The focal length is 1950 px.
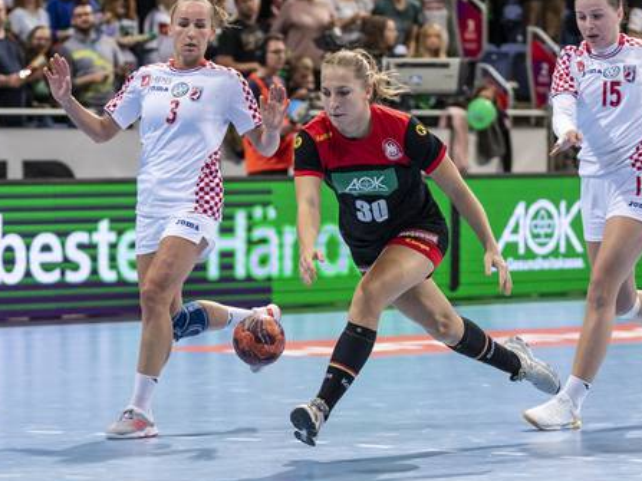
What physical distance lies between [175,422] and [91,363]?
3129 millimetres

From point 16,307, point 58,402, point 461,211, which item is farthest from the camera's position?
point 16,307

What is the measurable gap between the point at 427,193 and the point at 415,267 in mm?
569

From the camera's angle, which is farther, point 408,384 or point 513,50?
point 513,50

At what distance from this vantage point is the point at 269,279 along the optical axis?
1794 centimetres

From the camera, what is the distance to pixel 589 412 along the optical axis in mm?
11009

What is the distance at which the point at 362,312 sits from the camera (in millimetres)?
9446

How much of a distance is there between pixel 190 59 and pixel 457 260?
29.4ft

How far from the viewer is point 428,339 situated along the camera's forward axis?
1569 centimetres

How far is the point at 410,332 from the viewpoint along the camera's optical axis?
1631 centimetres

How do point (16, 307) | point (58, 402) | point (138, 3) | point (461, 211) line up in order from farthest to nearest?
point (138, 3)
point (16, 307)
point (58, 402)
point (461, 211)

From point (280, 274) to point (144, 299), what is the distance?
7.96 m

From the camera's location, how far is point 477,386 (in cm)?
1238

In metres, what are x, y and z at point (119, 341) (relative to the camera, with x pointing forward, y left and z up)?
(15.41, 1.59, -0.79)

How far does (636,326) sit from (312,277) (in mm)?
8128

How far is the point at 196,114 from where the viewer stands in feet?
33.9

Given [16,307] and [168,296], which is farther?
[16,307]

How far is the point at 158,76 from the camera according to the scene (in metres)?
10.5

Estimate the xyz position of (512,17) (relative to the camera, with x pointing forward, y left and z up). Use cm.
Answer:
(2410, -237, 276)

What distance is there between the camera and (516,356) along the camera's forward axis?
1053 cm

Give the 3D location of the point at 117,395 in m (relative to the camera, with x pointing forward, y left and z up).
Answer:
(11.88, 1.24, -0.94)

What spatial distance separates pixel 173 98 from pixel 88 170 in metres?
8.34

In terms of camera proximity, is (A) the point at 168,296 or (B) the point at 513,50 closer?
(A) the point at 168,296
